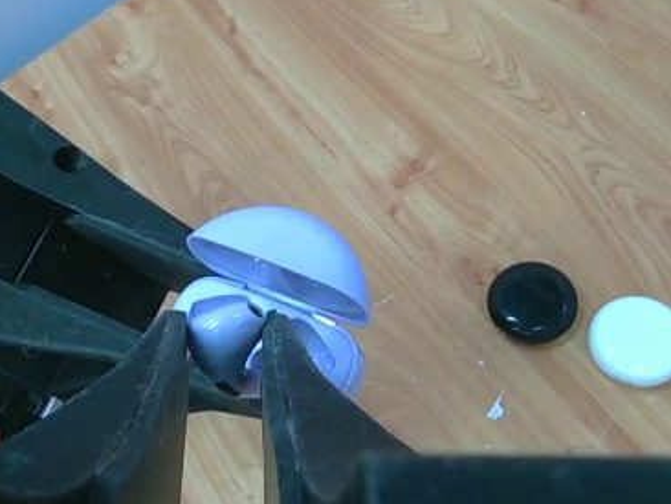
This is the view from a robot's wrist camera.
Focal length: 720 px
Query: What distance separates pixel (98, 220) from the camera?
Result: ~19 centimeters.
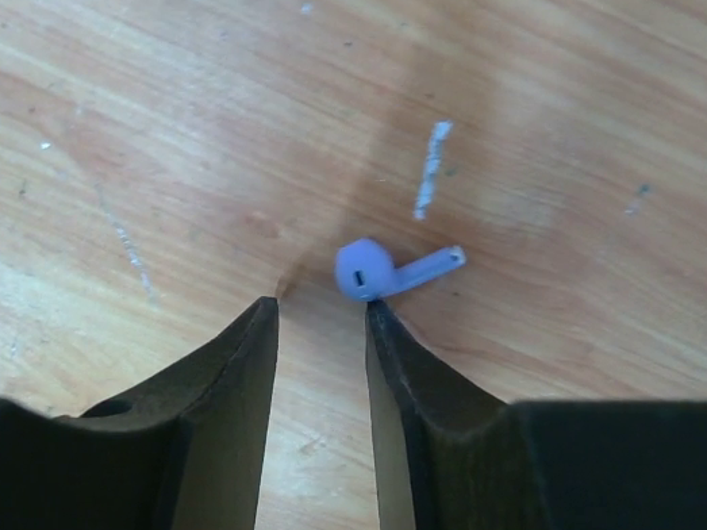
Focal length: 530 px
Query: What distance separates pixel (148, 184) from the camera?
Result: ~14 centimeters.
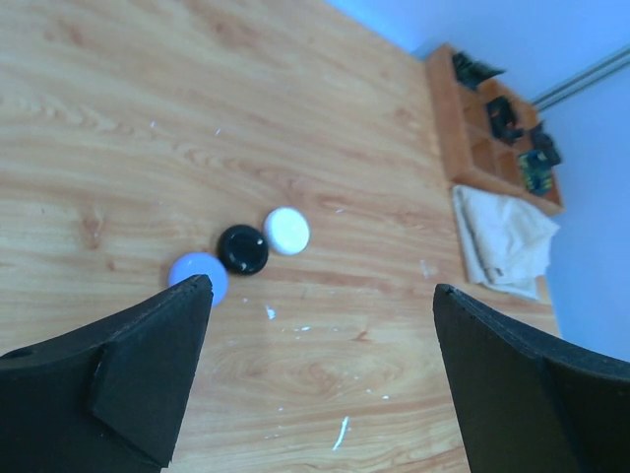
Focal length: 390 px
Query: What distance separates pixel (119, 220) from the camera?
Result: ~31 centimeters.
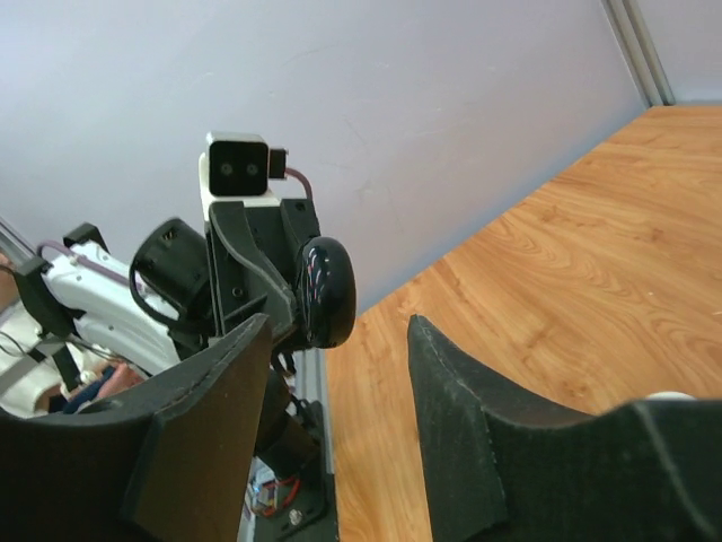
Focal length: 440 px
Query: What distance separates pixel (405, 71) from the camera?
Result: ~71 centimeters.
